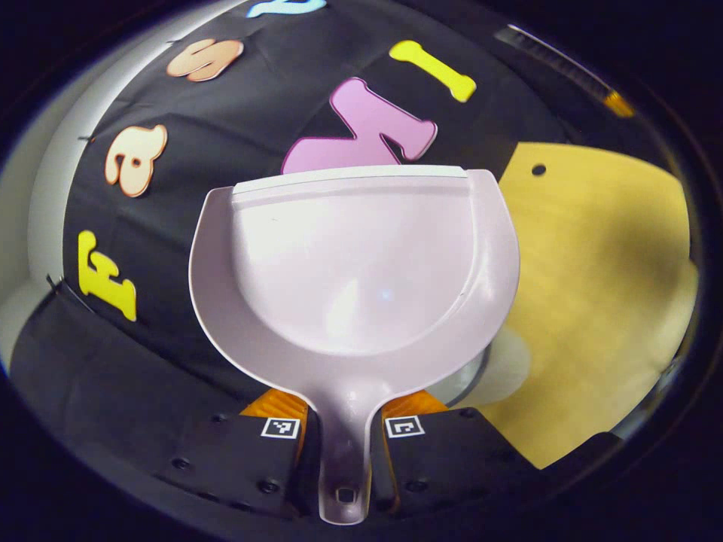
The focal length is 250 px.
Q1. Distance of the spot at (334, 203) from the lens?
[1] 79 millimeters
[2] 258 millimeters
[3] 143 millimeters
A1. [3]

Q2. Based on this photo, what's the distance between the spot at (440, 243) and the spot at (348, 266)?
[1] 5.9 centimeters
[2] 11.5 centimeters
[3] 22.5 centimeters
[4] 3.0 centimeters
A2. [1]

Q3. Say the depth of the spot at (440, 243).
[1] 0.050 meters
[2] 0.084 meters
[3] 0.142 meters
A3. [3]

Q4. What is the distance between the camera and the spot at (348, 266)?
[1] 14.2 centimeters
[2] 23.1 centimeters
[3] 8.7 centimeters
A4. [1]

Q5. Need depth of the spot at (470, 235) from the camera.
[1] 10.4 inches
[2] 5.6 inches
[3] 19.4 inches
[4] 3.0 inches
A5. [2]

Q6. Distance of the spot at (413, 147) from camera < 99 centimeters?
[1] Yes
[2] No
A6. [1]

